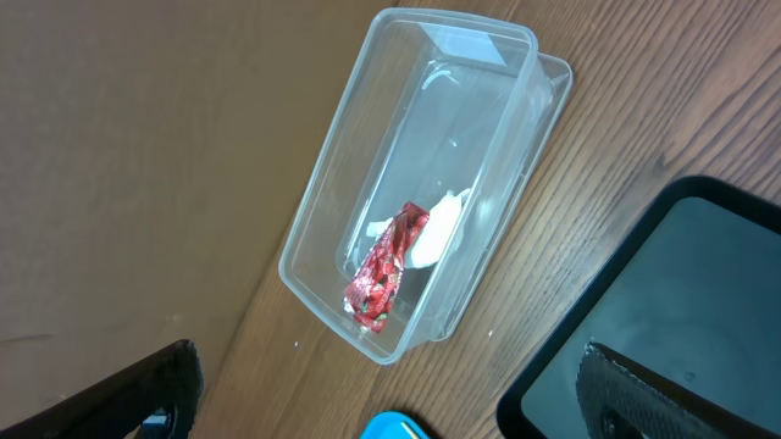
lateral move to align with the black tray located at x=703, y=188	right 0.248m
L/R of the red foil wrapper w.r.t. gripper	left
